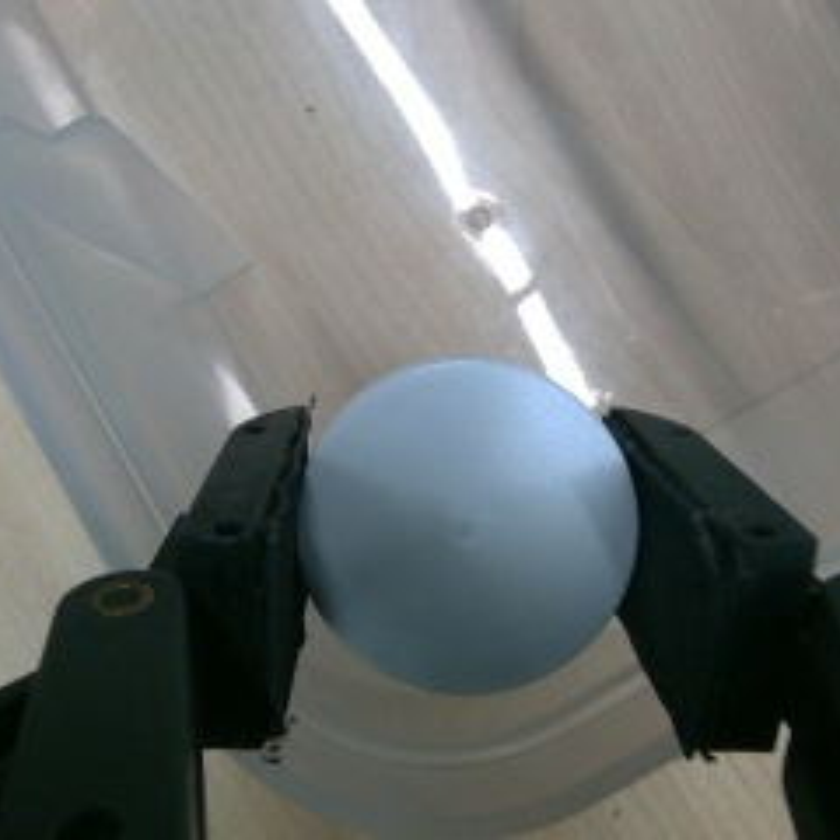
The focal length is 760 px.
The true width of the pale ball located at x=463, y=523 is 4 cm.
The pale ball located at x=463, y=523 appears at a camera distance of 8 cm.
